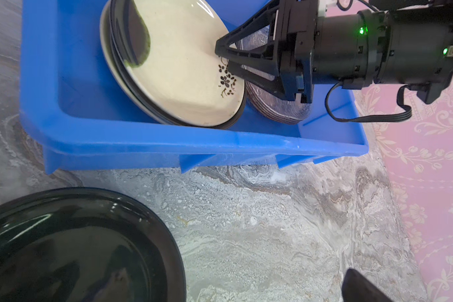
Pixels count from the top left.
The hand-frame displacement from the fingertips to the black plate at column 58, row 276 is 0.112 m left, 0.039 m down and 0.030 m forward.
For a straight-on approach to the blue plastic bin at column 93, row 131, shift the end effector 0.061 m left and 0.053 m up.
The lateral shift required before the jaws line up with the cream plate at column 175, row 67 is 0.062 m left.
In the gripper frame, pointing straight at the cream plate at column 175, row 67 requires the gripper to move up.
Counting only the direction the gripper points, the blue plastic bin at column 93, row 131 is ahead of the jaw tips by 0.028 m.
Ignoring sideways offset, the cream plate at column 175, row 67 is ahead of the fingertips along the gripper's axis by 0.179 m.
